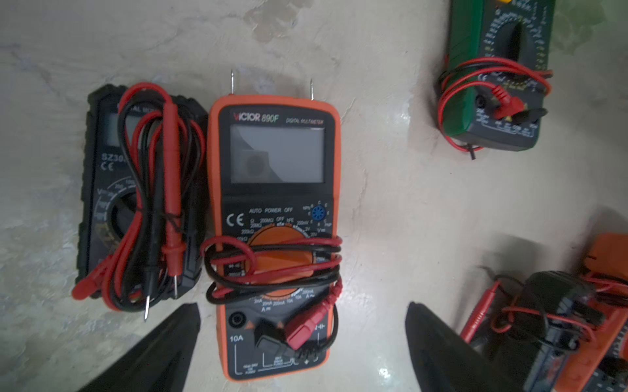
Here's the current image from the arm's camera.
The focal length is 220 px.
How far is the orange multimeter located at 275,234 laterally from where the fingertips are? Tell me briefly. Should be 1.8cm left.
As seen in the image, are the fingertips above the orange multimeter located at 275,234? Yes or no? No.
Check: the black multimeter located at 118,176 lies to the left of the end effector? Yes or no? yes
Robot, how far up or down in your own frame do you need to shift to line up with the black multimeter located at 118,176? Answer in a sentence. I'd say 3.8cm up.
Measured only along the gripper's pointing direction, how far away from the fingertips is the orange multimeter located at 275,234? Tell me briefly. 4.3cm or so.
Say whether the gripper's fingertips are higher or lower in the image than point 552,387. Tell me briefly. The gripper's fingertips are higher in the image.
